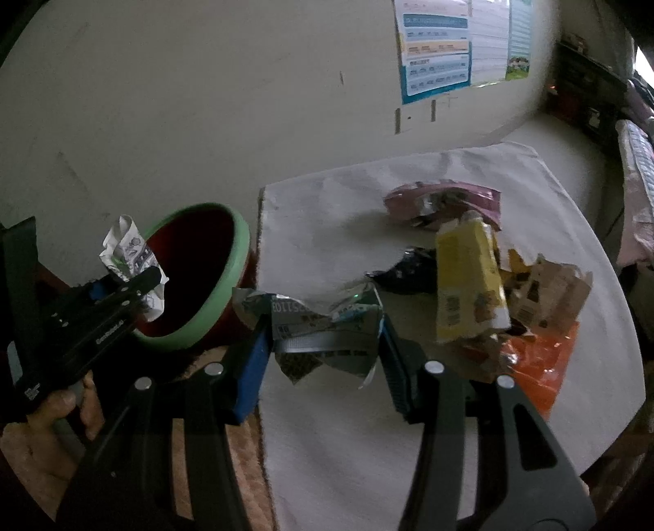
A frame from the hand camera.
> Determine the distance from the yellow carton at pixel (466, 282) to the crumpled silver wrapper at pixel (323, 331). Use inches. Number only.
5.8
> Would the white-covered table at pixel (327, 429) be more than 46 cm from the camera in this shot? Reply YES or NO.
NO
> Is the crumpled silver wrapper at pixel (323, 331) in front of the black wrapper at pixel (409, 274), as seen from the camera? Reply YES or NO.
YES
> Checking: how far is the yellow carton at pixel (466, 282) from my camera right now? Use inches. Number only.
7.5
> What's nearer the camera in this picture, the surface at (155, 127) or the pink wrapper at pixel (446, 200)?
pink wrapper at pixel (446, 200)
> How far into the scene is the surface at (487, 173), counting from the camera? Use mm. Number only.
330
